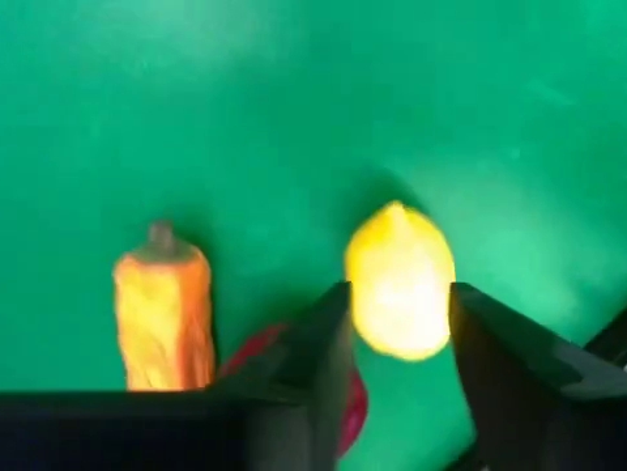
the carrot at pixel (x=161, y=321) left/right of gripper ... left
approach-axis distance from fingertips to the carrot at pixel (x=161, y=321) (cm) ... 5.5
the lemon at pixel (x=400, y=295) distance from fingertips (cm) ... 5.5
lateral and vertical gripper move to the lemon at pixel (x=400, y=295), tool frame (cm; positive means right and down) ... [0.1, 2.3]
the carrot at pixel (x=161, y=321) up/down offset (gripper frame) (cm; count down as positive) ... 3.9
